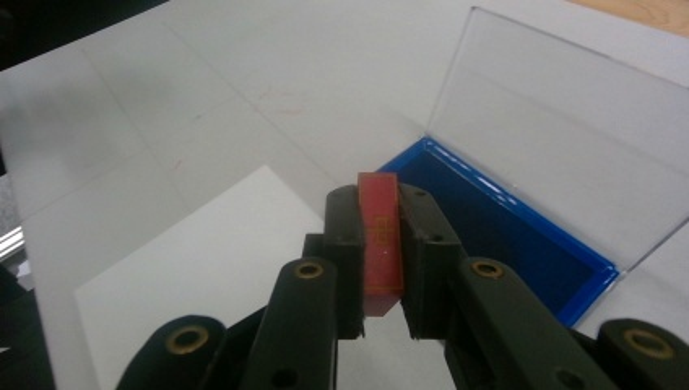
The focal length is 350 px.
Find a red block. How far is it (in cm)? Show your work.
Location: (379, 200)
Edge pixels: (377, 172), (384, 315)
Apparent span = √((384 − 377)² + (315 − 172)²) = 143 px
Real span ≈ 4.1 cm
Depth = focal length × real span ÷ apparent span = 350 × 4.1 ÷ 143 = 10.0 cm
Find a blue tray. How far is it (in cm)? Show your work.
Location: (507, 234)
Edge pixels: (400, 155), (594, 298)
Apparent span = √((594 − 400)² + (298 − 155)²) = 241 px
Real span ≈ 13.0 cm
Depth = focal length × real span ÷ apparent span = 350 × 13.0 ÷ 241 = 18.9 cm
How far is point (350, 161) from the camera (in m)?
0.26
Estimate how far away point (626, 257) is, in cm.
19.3
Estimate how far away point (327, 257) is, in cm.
7.7
